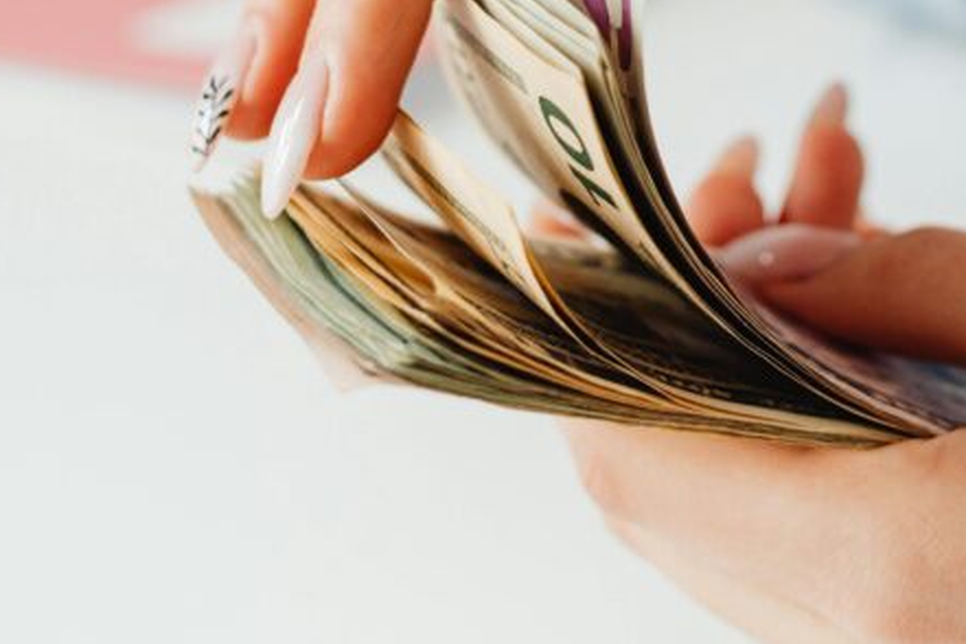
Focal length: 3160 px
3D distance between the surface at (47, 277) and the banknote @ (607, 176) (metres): 0.250
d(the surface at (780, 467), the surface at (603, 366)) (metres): 0.051
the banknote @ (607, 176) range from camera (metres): 0.609
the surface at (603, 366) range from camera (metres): 0.623
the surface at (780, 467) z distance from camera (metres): 0.651
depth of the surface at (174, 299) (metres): 0.789
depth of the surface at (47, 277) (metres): 0.804
